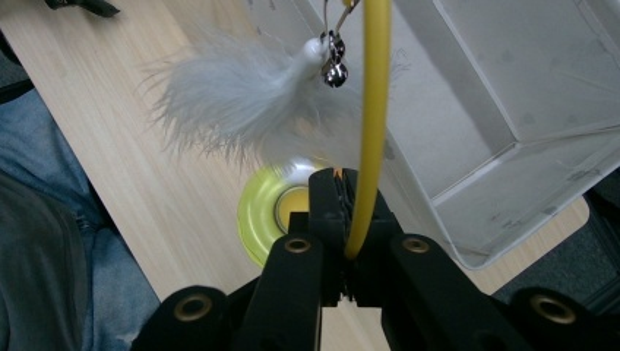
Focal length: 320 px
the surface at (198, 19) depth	44.1 cm
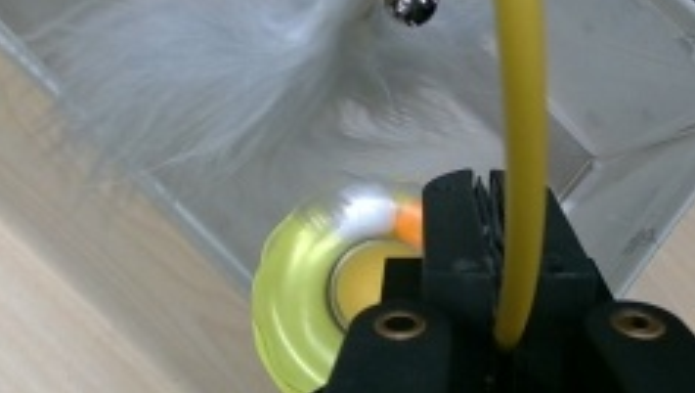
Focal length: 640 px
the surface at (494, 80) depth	51.4 cm
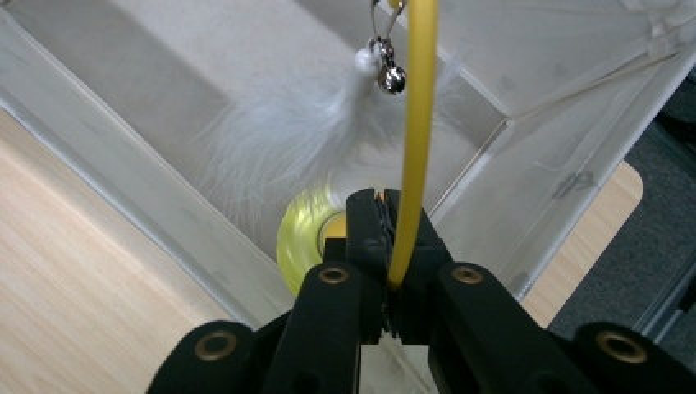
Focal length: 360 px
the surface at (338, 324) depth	6.0 cm
